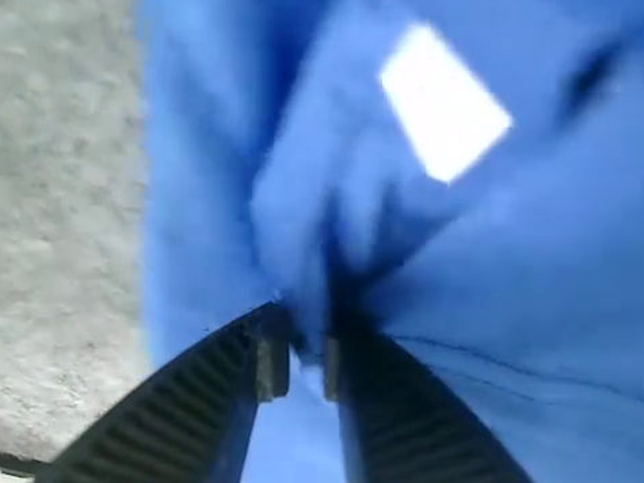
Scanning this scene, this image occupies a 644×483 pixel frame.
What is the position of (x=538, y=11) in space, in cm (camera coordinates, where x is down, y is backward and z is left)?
(-3.1, -8.1, -2.9)

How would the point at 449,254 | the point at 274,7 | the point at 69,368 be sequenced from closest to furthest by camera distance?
the point at 274,7 < the point at 449,254 < the point at 69,368

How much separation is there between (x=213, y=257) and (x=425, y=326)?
0.151 ft

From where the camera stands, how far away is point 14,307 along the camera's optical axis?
15.9 centimetres

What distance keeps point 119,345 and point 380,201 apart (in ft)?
0.297

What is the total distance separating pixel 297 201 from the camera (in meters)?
0.113

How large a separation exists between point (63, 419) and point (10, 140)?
0.388 feet

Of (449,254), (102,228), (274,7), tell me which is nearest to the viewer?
(274,7)

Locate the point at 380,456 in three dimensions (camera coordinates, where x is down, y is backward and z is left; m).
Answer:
(0.031, -0.090, -0.009)

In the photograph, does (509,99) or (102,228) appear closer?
(509,99)

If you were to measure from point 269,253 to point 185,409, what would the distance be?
0.035 m

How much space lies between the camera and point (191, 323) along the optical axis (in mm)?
147

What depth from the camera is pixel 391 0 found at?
8.3 centimetres

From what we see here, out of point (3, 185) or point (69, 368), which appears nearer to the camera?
point (3, 185)

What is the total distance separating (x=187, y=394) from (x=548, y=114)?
0.237ft

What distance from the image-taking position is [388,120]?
0.098 m

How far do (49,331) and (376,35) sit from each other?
123mm

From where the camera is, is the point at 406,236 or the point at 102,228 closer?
the point at 406,236

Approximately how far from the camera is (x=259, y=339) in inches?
4.67

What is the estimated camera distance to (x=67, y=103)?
4.22 inches

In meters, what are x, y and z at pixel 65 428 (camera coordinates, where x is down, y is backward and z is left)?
(0.062, -0.207, 0.085)

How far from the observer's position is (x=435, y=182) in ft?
0.340

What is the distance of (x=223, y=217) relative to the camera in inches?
4.72
